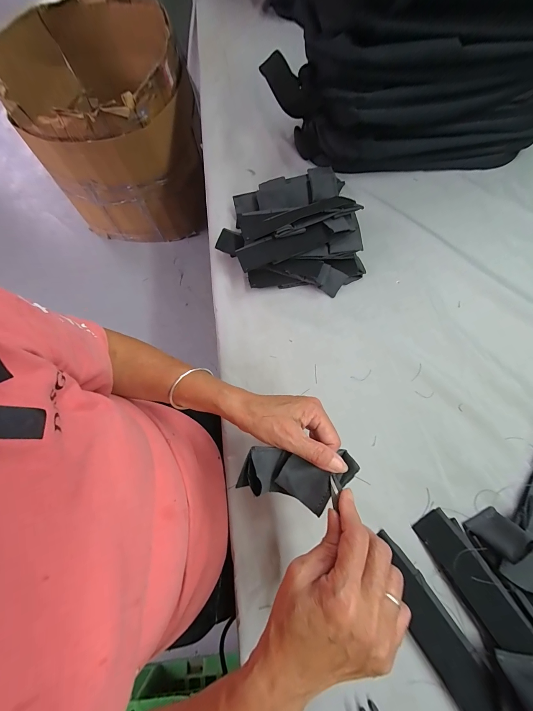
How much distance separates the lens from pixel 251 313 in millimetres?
458

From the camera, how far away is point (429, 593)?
1.011 ft

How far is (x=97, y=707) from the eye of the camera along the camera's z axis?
0.552 feet

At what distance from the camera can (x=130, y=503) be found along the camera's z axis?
21.5cm

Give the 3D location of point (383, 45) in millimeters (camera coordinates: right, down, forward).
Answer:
(171, -451, 396)

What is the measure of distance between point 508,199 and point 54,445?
2.627ft

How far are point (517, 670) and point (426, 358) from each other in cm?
34.1

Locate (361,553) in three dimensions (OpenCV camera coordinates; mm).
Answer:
(68, 142, 195)

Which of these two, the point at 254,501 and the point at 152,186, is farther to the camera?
the point at 152,186

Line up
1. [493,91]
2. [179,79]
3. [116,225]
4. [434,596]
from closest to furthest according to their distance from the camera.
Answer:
[434,596] < [493,91] < [179,79] < [116,225]

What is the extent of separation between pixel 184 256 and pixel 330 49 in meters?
1.180

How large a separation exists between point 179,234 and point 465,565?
5.320ft

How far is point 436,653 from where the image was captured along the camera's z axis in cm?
29.8

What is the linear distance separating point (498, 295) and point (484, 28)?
376 mm

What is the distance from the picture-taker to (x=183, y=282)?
4.609 ft

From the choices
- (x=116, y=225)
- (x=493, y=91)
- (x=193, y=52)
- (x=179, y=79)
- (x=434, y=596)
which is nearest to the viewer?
(x=434, y=596)

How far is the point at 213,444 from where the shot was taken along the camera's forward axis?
0.400 metres

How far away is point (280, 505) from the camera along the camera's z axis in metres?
0.362

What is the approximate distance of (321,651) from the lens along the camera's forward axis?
0.181 meters

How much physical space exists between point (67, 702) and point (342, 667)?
0.554 ft

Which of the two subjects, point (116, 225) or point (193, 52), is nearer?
point (193, 52)

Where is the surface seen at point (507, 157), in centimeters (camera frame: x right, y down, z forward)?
(47.6, -39.1, 53.7)

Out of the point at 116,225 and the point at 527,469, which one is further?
the point at 116,225
